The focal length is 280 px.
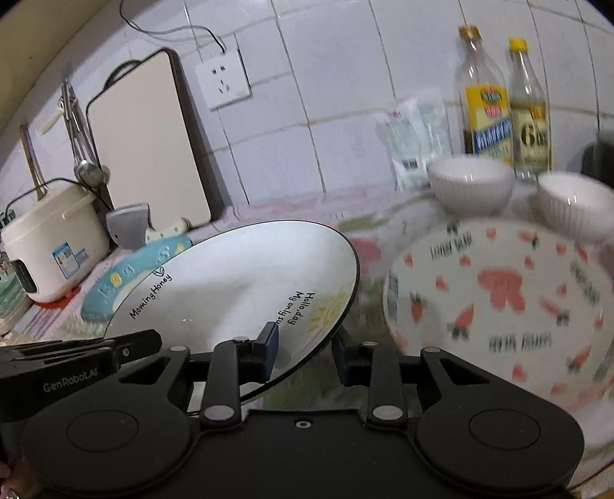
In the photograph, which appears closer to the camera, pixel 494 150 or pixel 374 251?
pixel 374 251

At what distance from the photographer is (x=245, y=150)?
479 mm

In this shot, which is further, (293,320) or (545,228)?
(545,228)

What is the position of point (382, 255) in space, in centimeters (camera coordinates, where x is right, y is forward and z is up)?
(8.3, 29.2, 1.2)

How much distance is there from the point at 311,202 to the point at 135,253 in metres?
0.31

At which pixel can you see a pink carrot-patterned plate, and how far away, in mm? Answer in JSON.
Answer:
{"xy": [499, 307], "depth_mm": 181}

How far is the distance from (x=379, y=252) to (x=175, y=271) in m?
0.20

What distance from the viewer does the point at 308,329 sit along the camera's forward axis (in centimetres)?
15.6

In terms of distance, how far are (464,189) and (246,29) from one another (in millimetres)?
416

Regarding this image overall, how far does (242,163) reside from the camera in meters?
0.49

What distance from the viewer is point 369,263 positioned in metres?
0.29

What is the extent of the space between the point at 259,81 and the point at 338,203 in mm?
249

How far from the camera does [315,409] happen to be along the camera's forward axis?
16.8 cm

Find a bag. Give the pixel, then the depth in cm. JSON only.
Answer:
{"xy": [418, 134], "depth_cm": 37.4}

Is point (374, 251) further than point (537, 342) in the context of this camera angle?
Yes

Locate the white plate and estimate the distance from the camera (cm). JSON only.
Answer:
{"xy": [238, 284], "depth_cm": 22.0}

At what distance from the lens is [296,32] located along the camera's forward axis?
1.121ft

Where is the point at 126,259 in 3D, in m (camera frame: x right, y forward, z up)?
(-0.301, 0.423, 0.013)

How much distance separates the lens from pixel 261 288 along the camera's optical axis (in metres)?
0.21

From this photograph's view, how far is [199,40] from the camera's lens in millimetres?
361
